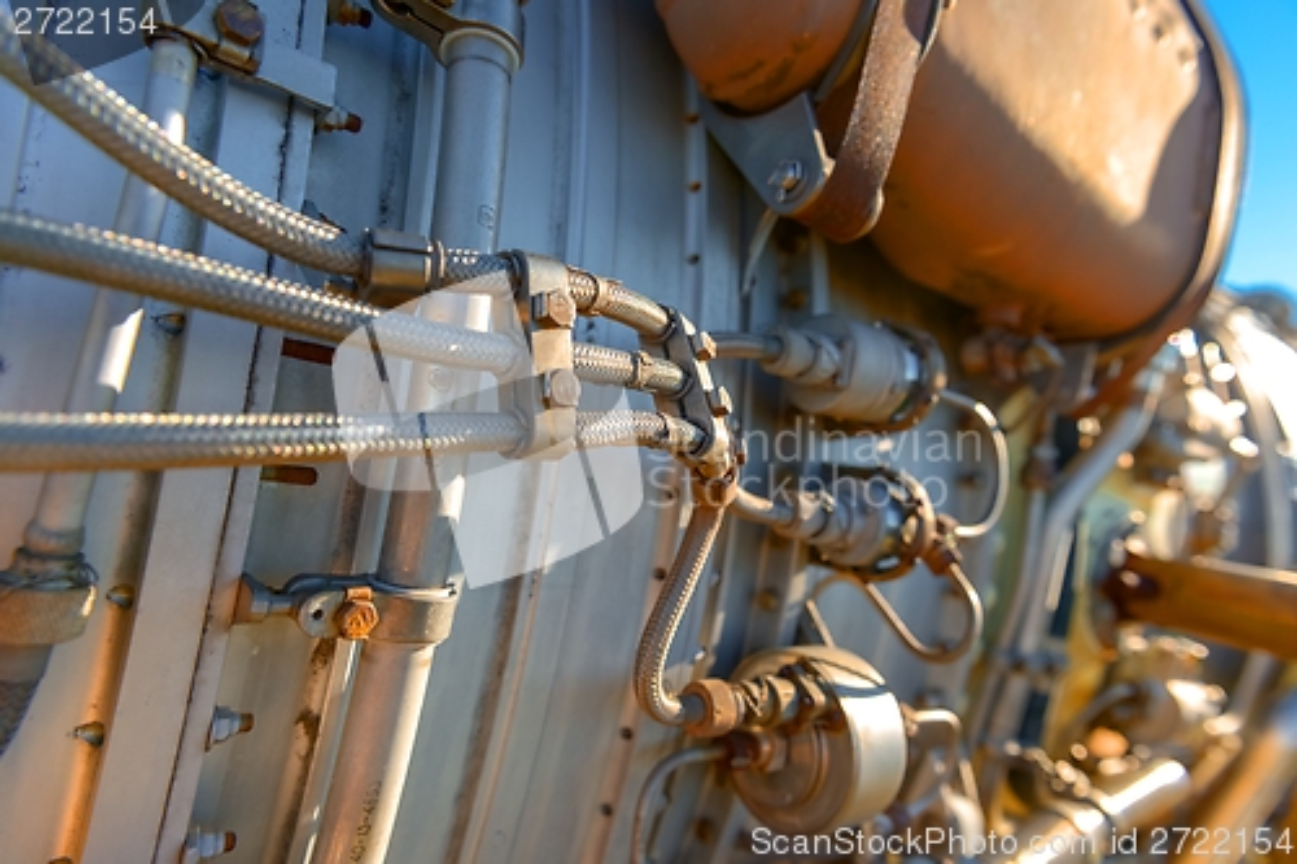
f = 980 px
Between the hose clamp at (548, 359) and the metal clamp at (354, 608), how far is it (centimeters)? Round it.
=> 13
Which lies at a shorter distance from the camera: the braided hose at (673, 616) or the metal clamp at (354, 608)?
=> metal clamp
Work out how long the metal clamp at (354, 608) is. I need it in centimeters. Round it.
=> 9
